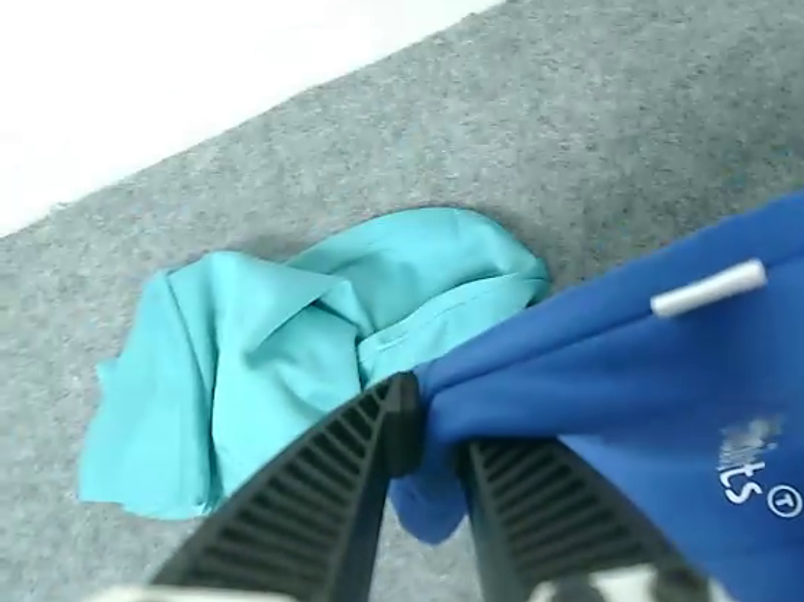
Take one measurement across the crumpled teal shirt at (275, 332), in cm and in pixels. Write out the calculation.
Actual size ≈ 23.3 cm
Opposite edges: (80, 459), (466, 210)
Size in pixels = sqrt((466 - 80)^2 + (459 - 210)^2) = 459 px
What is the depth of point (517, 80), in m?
0.354
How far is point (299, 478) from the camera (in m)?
0.099
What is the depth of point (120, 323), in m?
0.382
